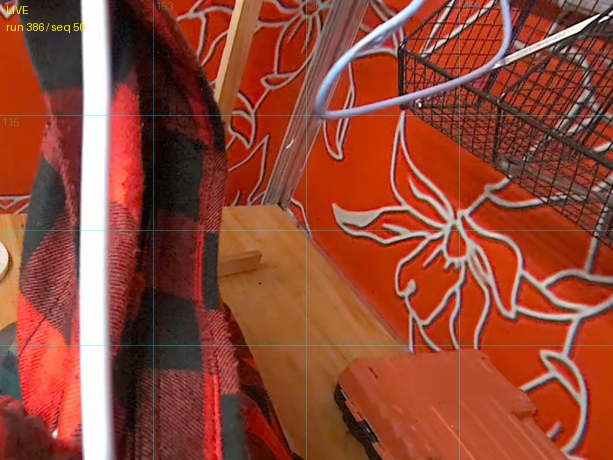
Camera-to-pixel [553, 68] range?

about 660 millimeters

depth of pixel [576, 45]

about 646 millimeters

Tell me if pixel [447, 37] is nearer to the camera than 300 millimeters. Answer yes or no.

no

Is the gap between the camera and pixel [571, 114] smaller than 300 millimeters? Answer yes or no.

no

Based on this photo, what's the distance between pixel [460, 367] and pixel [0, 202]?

about 642 millimeters

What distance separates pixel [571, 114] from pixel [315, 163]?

about 379 millimeters

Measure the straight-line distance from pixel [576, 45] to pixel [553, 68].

about 24 millimeters

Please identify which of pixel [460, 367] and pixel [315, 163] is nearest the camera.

pixel [460, 367]

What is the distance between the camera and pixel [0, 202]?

about 704 millimeters

